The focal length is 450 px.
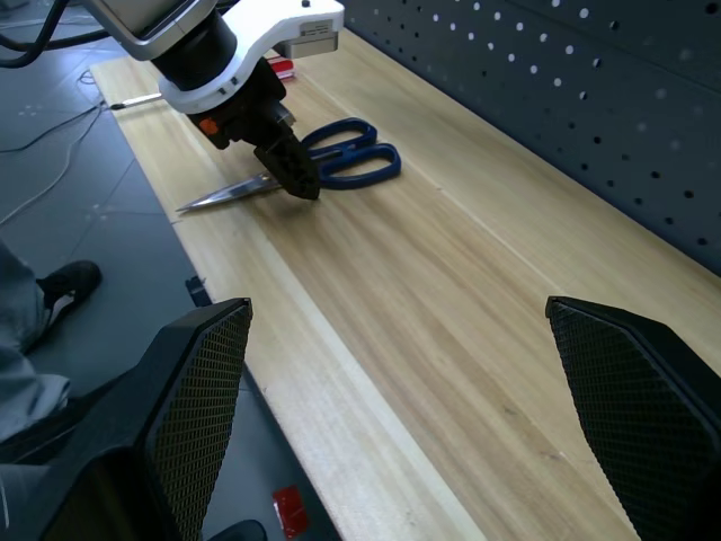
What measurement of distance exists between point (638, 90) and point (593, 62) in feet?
0.125

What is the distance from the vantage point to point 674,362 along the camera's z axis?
68 mm

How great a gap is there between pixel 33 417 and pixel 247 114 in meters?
0.931

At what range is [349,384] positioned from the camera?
0.813 ft

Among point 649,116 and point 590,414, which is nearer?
point 590,414

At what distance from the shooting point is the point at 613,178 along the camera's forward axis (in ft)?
1.105

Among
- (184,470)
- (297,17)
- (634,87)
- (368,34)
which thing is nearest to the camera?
(184,470)

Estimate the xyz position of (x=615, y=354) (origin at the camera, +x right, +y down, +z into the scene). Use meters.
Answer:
(0.047, 0.015, 0.078)

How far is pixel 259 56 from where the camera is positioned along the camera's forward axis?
0.830 ft

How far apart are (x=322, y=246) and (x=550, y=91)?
0.220 m

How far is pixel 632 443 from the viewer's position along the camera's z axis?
7.3cm

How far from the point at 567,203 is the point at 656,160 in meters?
0.065

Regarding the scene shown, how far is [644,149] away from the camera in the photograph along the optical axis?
30.7cm

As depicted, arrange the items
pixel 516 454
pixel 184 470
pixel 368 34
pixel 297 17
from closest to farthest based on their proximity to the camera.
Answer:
pixel 184 470 → pixel 516 454 → pixel 297 17 → pixel 368 34

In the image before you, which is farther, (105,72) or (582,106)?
(105,72)

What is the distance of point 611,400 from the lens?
7.9cm

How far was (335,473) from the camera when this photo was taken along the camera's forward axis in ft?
0.714

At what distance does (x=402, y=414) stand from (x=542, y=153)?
10.58 inches

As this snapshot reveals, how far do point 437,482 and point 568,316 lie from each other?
152mm

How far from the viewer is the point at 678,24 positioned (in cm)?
25.5

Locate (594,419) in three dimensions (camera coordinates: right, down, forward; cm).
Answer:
(4.6, 2.9, 8.5)

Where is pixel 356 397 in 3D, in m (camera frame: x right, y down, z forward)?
(0.002, 0.070, 0.243)
